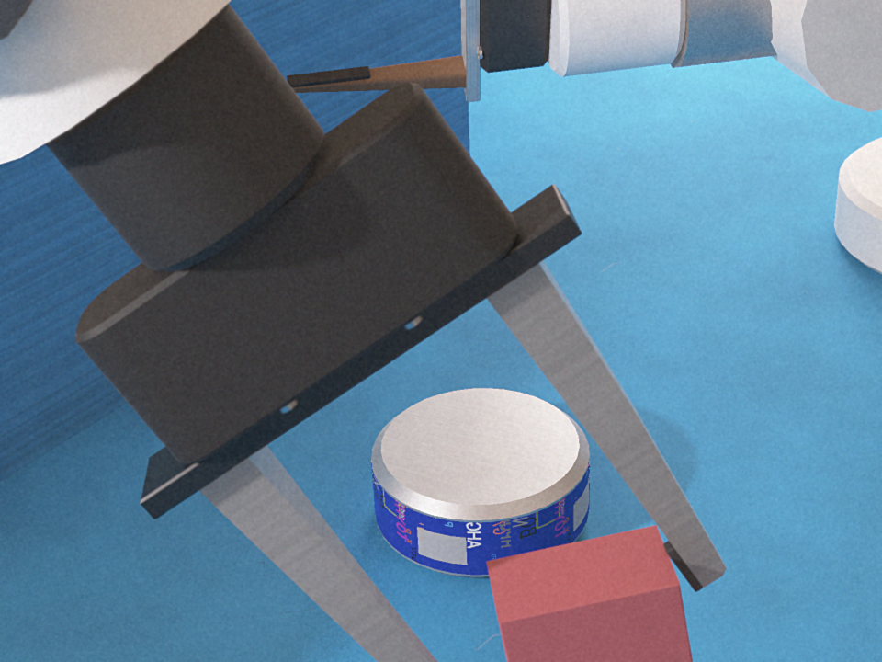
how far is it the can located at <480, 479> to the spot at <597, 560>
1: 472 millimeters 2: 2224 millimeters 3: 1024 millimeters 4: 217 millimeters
4
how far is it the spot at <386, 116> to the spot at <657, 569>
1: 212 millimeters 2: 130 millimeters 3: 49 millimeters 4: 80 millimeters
2
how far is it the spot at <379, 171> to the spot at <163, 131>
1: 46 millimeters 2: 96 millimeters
1
